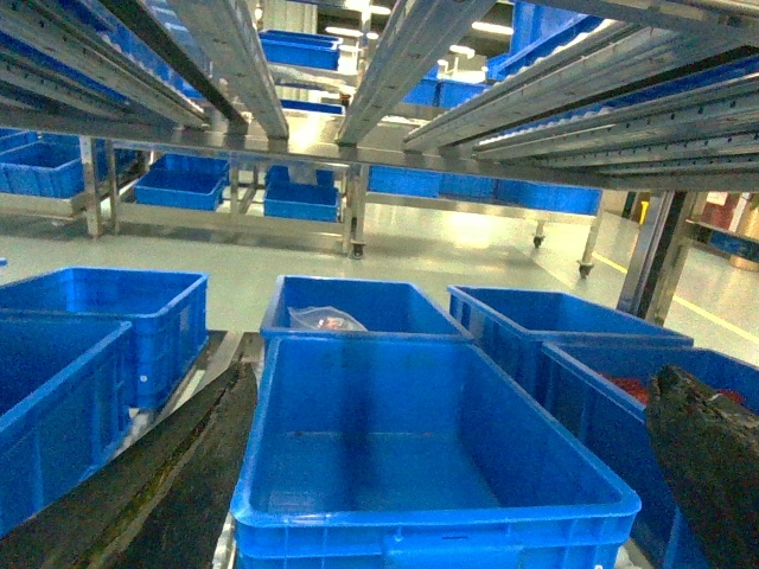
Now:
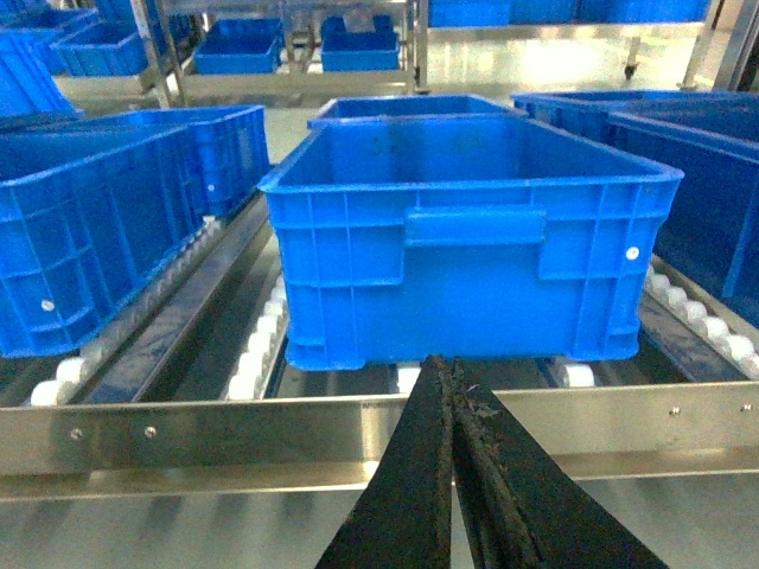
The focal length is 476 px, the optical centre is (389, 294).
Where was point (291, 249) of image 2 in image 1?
out of view
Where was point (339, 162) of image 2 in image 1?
[289, 372]
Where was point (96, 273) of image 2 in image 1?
out of view
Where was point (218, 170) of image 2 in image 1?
[155, 360]
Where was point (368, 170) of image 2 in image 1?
[317, 380]
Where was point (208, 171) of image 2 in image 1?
[143, 362]
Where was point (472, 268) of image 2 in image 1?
out of view
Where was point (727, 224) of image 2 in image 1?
[661, 495]
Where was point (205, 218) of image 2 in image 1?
[132, 413]
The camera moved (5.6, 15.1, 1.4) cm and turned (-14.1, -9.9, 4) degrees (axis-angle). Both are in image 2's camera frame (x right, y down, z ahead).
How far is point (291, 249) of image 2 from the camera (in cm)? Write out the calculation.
Match in image 1: out of view, so can't triangulate
Depth by eye ≈ 36.2 cm
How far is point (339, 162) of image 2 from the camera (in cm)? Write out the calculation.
Match in image 1: (289, 372)
Lens distortion: small
With the camera's turn undone = (289, 372) rotated by (14.1, 9.9, -4) degrees = (375, 257)
Disparity in y = 257 - 162 = 95 px
Pixels from centre = 257 - 294 = -37 px
Depth = (focal length · move down - pixels from centre · move ahead) / disparity = (476 · 15.1 - (-37) · 1.4) / 95 = (7187.6 - (-51.8)) / 95 = 7239.4 / 95 = 76.2 cm
